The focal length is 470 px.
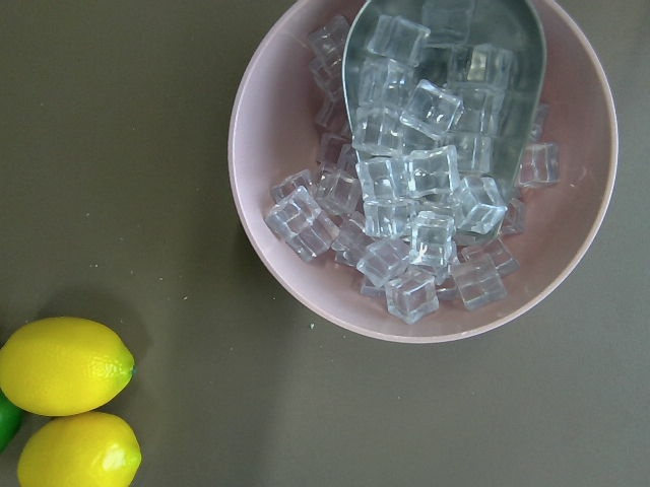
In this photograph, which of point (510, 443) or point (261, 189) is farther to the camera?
point (510, 443)

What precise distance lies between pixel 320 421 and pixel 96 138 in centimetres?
27.7

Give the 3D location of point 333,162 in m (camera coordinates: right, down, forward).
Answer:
(0.005, -0.054, 0.318)

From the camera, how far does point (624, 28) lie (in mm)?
327

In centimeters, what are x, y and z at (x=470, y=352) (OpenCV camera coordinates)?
(10.9, 8.3, 35.3)

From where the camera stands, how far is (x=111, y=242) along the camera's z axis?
36.4 cm

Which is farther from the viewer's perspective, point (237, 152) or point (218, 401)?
point (218, 401)

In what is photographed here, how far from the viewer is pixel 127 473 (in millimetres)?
332

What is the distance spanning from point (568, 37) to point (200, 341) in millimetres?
314

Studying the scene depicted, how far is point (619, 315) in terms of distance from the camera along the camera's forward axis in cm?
34.3

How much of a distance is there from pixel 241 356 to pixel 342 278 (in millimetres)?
116

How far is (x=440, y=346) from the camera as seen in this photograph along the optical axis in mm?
354

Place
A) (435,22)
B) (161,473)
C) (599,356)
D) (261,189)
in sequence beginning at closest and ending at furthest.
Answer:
1. (435,22)
2. (261,189)
3. (599,356)
4. (161,473)

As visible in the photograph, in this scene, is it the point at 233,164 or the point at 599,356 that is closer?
the point at 233,164

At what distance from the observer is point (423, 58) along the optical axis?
0.836ft

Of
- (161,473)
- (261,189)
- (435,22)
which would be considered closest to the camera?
(435,22)

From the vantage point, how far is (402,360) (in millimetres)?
357

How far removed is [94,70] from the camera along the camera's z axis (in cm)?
35.4

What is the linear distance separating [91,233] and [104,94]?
0.349 ft

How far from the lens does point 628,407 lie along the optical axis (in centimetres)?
34.9

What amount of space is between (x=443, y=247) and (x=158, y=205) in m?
0.220

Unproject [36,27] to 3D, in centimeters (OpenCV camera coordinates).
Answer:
(-22.0, -16.2, 35.4)

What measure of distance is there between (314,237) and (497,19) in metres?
0.154
